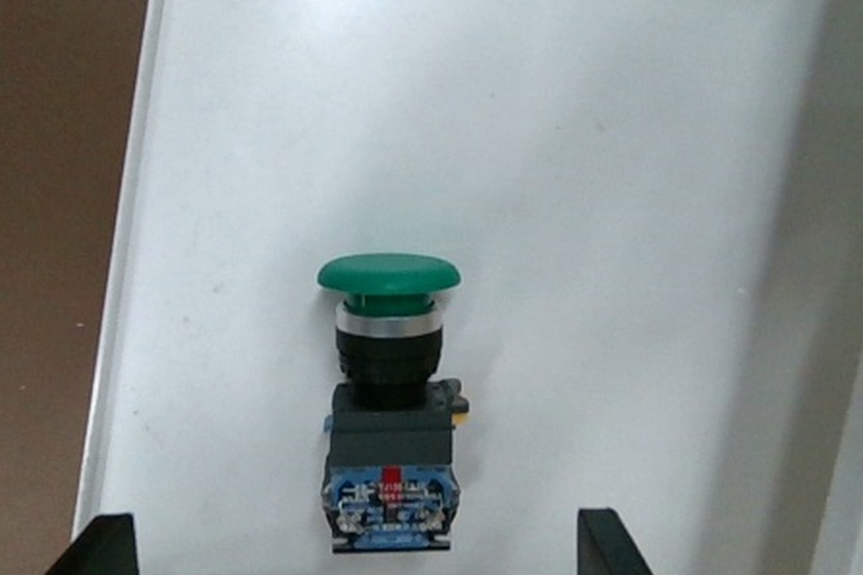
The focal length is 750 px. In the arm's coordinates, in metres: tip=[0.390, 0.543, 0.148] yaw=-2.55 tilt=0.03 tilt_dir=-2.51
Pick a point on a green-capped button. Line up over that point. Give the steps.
Green-capped button: pixel (383, 282)
Where the gripper would land: (360, 458)
Error right in the image ≈ 0.007 m
Error up in the image ≈ 0.048 m
Image right, in the arm's axes = (cos(yaw), sin(yaw)) = (cos(-2.55), sin(-2.55)) = (-0.830, -0.558)
Image up, in the arm's axes = (-sin(yaw), cos(yaw)) = (0.558, -0.830)
Move = error right * image right + error up * image up = 0.007 * (-0.830, -0.558) + 0.048 * (0.558, -0.830) = (0.021, -0.044) m
Goal = tip + move = (0.390, 0.543) + (0.021, -0.044) = (0.411, 0.499) m
Length of the move = sqrt(0.021^2 + (-0.044)^2) = 0.049 m
Lined up before the move (within 0.02 m)? 0.049 >= 0.02, so no
